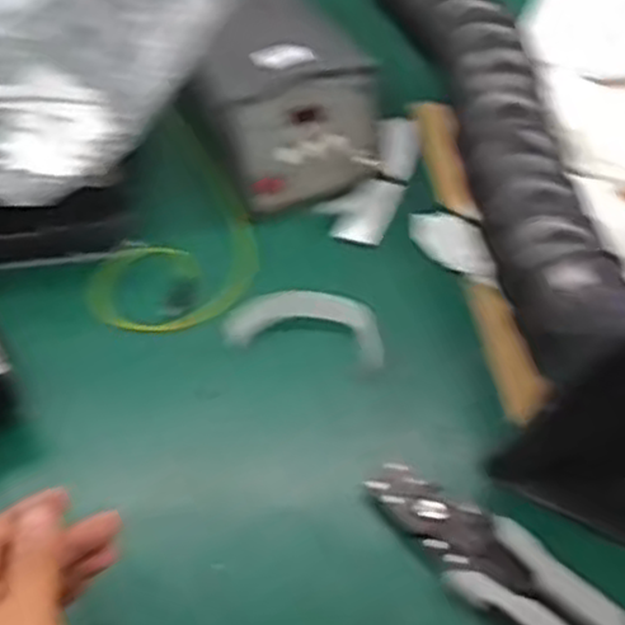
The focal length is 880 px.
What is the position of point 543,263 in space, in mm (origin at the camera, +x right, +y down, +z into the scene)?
(135, -29, 519)

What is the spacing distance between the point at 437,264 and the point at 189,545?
0.281 m

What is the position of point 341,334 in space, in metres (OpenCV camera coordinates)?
(0.020, 0.015, 0.612)

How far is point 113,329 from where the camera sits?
24.32 inches

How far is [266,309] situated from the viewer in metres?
0.625

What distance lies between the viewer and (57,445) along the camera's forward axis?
0.558m

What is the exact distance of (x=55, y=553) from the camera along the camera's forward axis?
42.9cm

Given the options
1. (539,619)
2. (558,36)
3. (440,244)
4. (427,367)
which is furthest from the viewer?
(558,36)

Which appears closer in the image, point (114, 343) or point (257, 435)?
point (257, 435)

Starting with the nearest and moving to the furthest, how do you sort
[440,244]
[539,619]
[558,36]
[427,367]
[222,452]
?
[539,619] → [222,452] → [427,367] → [440,244] → [558,36]

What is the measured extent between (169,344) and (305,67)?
0.234 meters

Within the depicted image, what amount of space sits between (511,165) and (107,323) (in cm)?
29.7

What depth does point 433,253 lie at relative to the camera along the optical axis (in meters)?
0.663

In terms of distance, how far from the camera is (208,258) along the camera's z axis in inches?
26.25

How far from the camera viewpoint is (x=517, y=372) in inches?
22.22

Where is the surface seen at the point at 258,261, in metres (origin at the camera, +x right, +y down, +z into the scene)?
(-0.040, -0.039, 0.661)

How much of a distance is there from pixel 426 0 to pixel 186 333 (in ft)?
1.061

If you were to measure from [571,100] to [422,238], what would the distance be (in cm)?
20.5

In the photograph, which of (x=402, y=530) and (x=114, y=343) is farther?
(x=114, y=343)

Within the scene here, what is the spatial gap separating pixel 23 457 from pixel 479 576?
28.9 centimetres

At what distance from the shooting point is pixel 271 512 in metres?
0.514

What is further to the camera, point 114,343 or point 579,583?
point 114,343

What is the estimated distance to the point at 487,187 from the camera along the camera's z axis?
596mm
